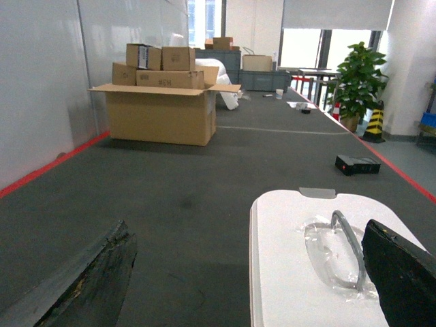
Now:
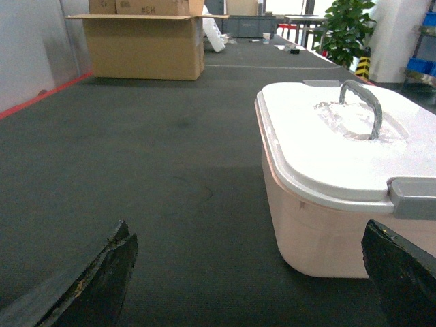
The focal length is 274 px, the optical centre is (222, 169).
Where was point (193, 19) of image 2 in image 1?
[206, 92]
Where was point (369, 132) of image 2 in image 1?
[355, 280]
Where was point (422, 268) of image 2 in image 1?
on the gripper
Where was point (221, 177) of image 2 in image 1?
[216, 277]
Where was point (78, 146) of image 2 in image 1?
[83, 227]
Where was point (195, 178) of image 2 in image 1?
[190, 278]
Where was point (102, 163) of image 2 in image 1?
hidden
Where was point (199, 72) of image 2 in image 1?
[210, 136]
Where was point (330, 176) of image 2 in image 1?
out of view
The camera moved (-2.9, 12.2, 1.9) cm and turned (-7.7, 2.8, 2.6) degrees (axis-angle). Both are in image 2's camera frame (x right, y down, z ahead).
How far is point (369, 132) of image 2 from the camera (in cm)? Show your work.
Match in image 1: (355, 280)
Lens distortion: small
Corrected for the turn = (355, 280) rotated by (7.7, -2.8, -2.6) degrees = (337, 232)
Parallax in y = 232 - 132 = 100 px
Pixels from centre = 232 - 169 = 63 px
Depth = (focal length × move down - pixels from centre × move ahead) / parallax = (274 × 12.2 - 63 × 1.9) / 100 = (3342.8 - 119.7) / 100 = 3223.1 / 100 = 32.2 cm
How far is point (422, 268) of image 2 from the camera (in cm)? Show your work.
Match in image 1: it moves with the camera, so can't triangulate
Estimated depth ≈ 7.2 cm
